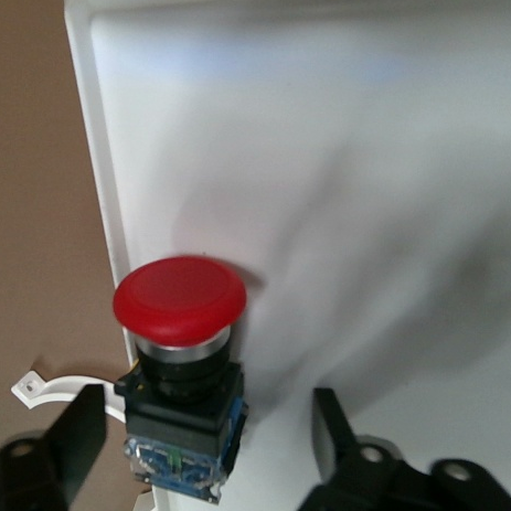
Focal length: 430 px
Set the gripper width for the red-capped button: how wide is it? -> 5.2 cm
Where along the depth axis is the white curved strip, counting from the camera? -> 38.9 cm
distance from the white curved strip at <33, 390> to the red-capped button at <176, 301>? -> 29.8 cm
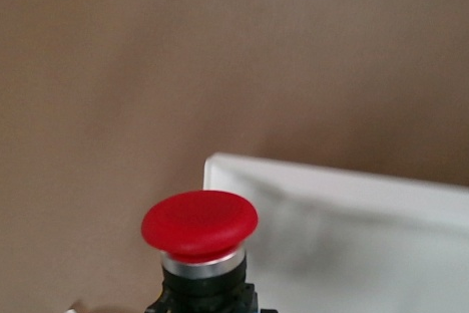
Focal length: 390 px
Where along the depth axis is the red-capped button, counting from the camera? -> 12.3 cm
